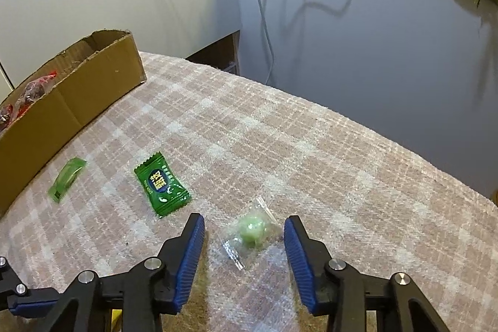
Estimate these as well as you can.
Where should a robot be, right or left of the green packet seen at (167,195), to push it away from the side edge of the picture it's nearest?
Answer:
left
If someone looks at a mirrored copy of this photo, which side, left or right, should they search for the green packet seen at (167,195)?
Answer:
right
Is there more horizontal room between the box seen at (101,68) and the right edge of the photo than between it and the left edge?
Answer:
yes
